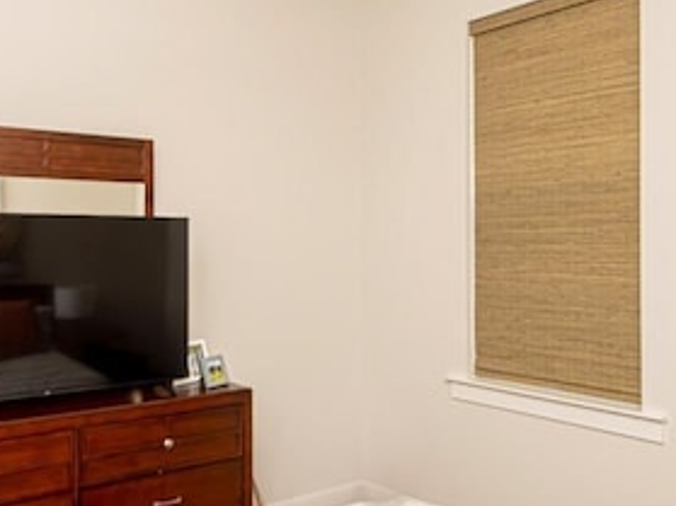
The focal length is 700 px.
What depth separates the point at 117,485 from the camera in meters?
2.64

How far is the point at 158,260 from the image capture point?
296 centimetres

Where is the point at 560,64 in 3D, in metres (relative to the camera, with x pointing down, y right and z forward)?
(-0.81, 0.93, 3.09)

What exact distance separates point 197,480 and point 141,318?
0.71m

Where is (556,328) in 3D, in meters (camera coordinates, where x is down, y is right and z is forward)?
(0.32, 0.91, 3.12)

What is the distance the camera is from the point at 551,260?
3.14 m

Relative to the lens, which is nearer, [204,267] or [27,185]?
[27,185]

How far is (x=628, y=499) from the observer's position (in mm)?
2861

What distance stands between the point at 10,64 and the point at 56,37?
0.79 ft

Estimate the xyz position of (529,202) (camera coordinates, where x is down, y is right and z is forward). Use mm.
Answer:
(-228, 831, 3208)

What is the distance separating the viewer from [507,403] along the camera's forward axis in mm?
3273

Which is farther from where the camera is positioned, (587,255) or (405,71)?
(405,71)

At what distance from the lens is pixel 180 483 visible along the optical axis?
283 cm

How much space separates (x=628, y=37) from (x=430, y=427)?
6.59ft

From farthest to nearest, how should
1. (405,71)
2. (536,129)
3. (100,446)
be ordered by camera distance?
1. (405,71)
2. (536,129)
3. (100,446)

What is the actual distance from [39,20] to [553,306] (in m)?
2.51

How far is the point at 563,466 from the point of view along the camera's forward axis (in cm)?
307

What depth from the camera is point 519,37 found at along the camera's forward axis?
3236 mm

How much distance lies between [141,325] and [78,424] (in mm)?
506

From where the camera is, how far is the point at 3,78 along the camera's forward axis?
2.77 meters

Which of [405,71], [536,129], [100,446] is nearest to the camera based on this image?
[100,446]

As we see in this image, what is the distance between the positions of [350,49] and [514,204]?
4.59ft
